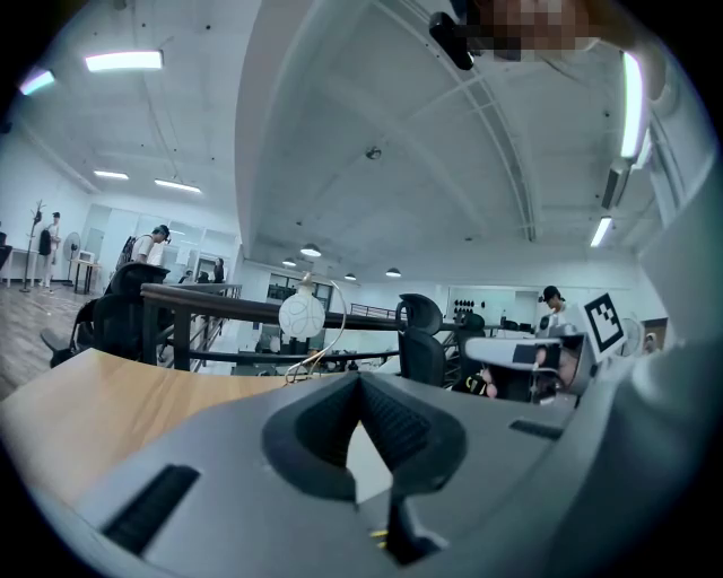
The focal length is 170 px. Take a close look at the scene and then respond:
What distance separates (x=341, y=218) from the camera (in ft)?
13.39

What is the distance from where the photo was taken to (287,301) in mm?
450

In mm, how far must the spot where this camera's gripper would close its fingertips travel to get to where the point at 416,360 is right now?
680

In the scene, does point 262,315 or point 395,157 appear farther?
point 395,157

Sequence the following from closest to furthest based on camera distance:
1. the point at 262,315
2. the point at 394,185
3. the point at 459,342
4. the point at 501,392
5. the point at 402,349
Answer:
the point at 501,392 < the point at 262,315 < the point at 402,349 < the point at 459,342 < the point at 394,185

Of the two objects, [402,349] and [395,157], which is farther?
[395,157]

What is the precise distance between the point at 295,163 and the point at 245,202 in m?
1.27

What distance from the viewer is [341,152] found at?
229.8 centimetres

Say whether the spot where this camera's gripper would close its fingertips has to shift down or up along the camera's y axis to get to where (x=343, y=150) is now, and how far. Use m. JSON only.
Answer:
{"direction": "up", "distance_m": 2.246}

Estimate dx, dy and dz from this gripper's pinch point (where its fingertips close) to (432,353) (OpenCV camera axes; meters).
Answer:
(0.231, 0.165, 0.413)

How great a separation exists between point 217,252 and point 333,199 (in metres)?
3.24

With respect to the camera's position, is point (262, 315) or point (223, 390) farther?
point (262, 315)

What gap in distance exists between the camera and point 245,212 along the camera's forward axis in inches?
86.08

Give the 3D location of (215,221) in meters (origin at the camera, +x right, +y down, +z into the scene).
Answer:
(-3.793, -1.754, 3.478)

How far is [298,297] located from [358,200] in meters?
3.53

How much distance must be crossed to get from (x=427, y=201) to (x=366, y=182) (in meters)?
1.32

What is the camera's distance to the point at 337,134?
1.98 metres

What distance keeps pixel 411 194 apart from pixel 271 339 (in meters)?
6.94

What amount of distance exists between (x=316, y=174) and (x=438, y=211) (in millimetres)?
2659

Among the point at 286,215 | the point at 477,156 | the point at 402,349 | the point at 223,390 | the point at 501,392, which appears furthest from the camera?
the point at 286,215

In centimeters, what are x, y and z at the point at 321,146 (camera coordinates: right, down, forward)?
(-61.2, -224.4, 217.5)

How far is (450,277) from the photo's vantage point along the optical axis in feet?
18.60

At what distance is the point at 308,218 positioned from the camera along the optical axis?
4.16 meters

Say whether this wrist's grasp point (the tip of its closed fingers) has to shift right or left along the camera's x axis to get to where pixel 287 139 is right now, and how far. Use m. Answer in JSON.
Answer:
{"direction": "left", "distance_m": 1.132}

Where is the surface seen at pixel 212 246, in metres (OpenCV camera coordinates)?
(-3.753, -1.074, 3.468)

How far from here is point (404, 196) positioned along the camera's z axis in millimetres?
3150

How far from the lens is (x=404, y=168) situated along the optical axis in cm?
249.1
